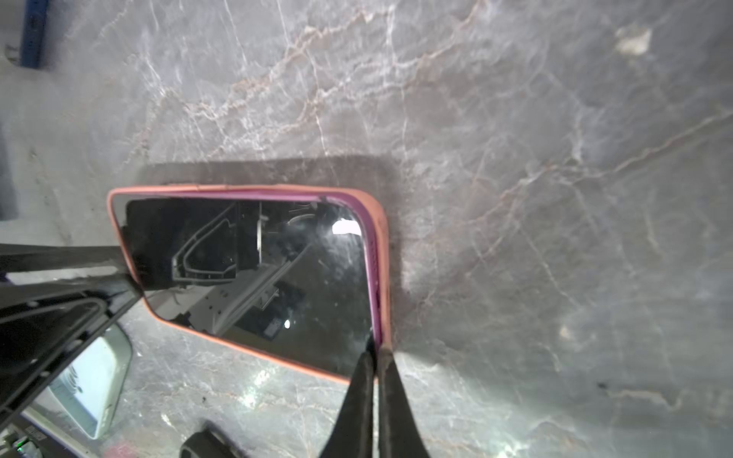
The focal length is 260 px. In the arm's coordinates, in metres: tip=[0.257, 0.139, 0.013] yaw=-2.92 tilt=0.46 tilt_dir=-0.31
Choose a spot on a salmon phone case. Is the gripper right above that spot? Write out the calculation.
Salmon phone case: at (355, 199)
Where the gripper would land: (385, 343)
Offset right in the image: about -0.010 m
Offset up in the image: about 0.056 m
Image right, in the arm's axes = (cos(yaw), sin(yaw)) = (cos(-2.92), sin(-2.92)) = (-0.976, -0.220)
Image up, in the arm's axes = (-sin(yaw), cos(yaw)) = (0.220, -0.976)
Move = offset right * image right + offset up * image up = -0.010 * (-0.976, -0.220) + 0.056 * (0.220, -0.976) = (0.022, -0.052) m
New position = tip + move = (0.257, 0.139) + (0.022, -0.052) = (0.279, 0.087) m
Length of the move = sqrt(0.022^2 + (-0.052)^2) = 0.056 m
Lined up (within 0.02 m)? 0.056 >= 0.02, so no
